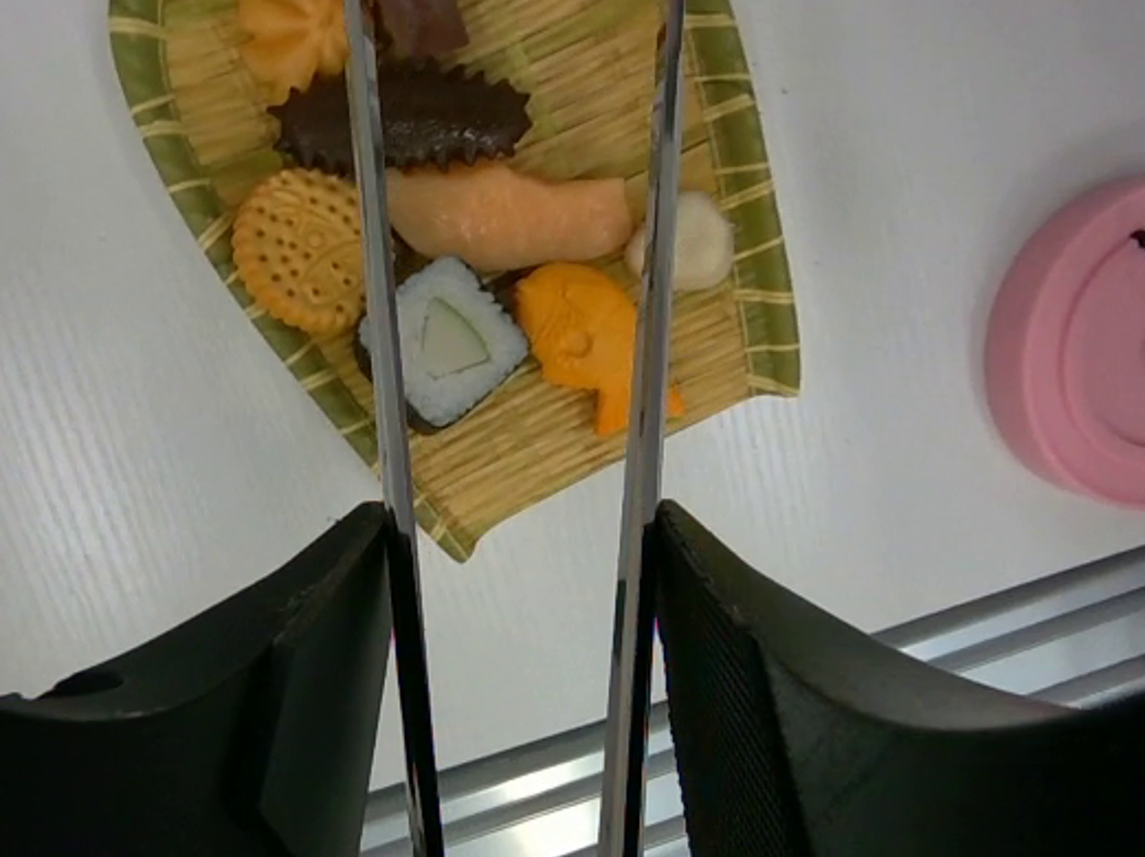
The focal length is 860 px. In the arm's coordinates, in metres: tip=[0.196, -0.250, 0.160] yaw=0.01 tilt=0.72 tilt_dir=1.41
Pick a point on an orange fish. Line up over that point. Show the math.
Orange fish: at (576, 313)
Going straight down, the gripper lands at: (469, 422)
Error right in the picture ≈ 0.033 m
Error up in the picture ≈ 0.031 m
Picture right, in the arm's axes = (cos(yaw), sin(yaw)) = (cos(0.01), sin(0.01)) = (1.000, 0.010)
Picture up, in the arm's axes = (-sin(yaw), cos(yaw)) = (-0.010, 1.000)
Move = error right * picture right + error up * picture up = 0.033 * (1.000, 0.010) + 0.031 * (-0.010, 1.000) = (0.033, 0.031) m
New position = tip + move = (0.196, -0.250) + (0.033, 0.031) = (0.229, -0.219) m
Distance to move = sqrt(0.033^2 + 0.031^2) = 0.045 m
Already lined up (within 0.02 m)? 0.045 >= 0.02, so no
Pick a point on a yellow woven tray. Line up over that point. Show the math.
Yellow woven tray: at (561, 25)
Going straight down, the gripper lands at: (469, 422)
Error right in the picture ≈ 0.032 m
Error up in the picture ≈ 0.118 m
Picture right, in the arm's axes = (cos(yaw), sin(yaw)) = (cos(0.01), sin(0.01)) = (1.000, 0.010)
Picture up, in the arm's axes = (-sin(yaw), cos(yaw)) = (-0.010, 1.000)
Move = error right * picture right + error up * picture up = 0.032 * (1.000, 0.010) + 0.118 * (-0.010, 1.000) = (0.031, 0.118) m
New position = tip + move = (0.196, -0.250) + (0.031, 0.118) = (0.227, -0.132) m
Distance to move = sqrt(0.031^2 + 0.118^2) = 0.122 m
Already lined up (within 0.02 m)? 0.122 >= 0.02, so no
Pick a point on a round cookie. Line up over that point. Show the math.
Round cookie: at (297, 256)
Going straight down, the gripper lands at: (469, 422)
Error right in the picture ≈ -0.048 m
Error up in the picture ≈ 0.048 m
Picture right, in the arm's axes = (cos(yaw), sin(yaw)) = (cos(0.01), sin(0.01)) = (1.000, 0.010)
Picture up, in the arm's axes = (-sin(yaw), cos(yaw)) = (-0.010, 1.000)
Move = error right * picture right + error up * picture up = -0.048 * (1.000, 0.010) + 0.048 * (-0.010, 1.000) = (-0.048, 0.048) m
New position = tip + move = (0.196, -0.250) + (-0.048, 0.048) = (0.148, -0.202) m
Distance to move = sqrt((-0.048)^2 + 0.048^2) = 0.068 m
Already lined up (within 0.02 m)? 0.068 >= 0.02, so no
